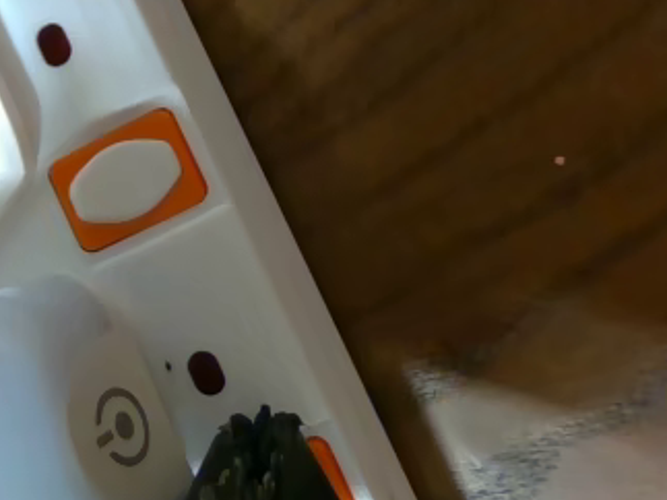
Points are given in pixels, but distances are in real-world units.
Q1. How far apart, point to point, are pixel (201, 226) and pixel (610, 42)?
A1. 6.4 cm

Q2. What's the range from the camera to pixel (610, 42)?
A2. 10.1 cm

Q3. Estimate the distance that separates pixel (548, 412) and pixel (135, 13).
A3. 8.9 cm

Q4. Range to pixel (548, 412)?
A4. 11.2 cm

Q5. How far off is pixel (157, 341) from pixel (614, 315)?
A5. 6.8 cm

